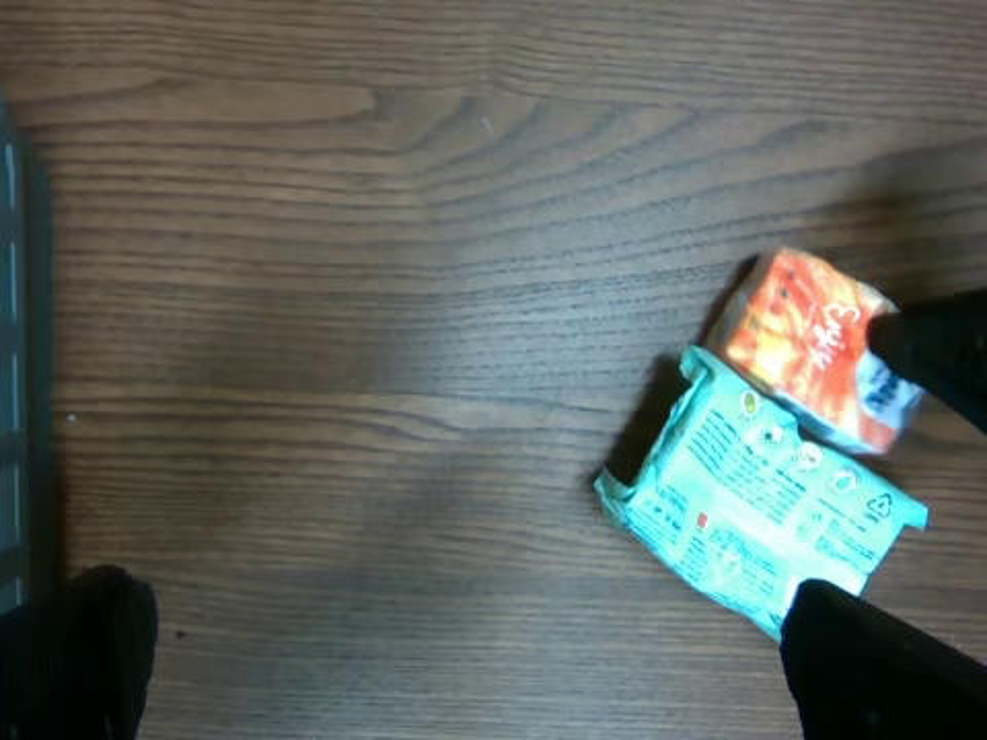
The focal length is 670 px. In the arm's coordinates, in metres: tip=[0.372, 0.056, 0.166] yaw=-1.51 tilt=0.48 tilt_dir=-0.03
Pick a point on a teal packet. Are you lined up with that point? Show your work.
Teal packet: at (755, 510)
Spot straight below the gripper: (439, 467)
Offset right in the picture ≈ 0.118 m
Offset up in the picture ≈ -0.014 m
Picture right, in the arm's axes = (cos(yaw), sin(yaw)) = (cos(-1.51), sin(-1.51)) = (0.061, -0.998)
Picture up, in the arm's axes = (-sin(yaw), cos(yaw)) = (0.998, 0.061)
Move = offset right * picture right + offset up * picture up = 0.118 * (0.061, -0.998) + (-0.014) * (0.998, 0.061) = (-0.007, -0.119) m
Target = tip + move = (0.372, 0.056) + (-0.007, -0.119) = (0.365, -0.063) m
Distance to move = sqrt((-0.007)^2 + (-0.119)^2) = 0.119 m
Lined up (within 0.02 m)? 0.119 >= 0.02, so no
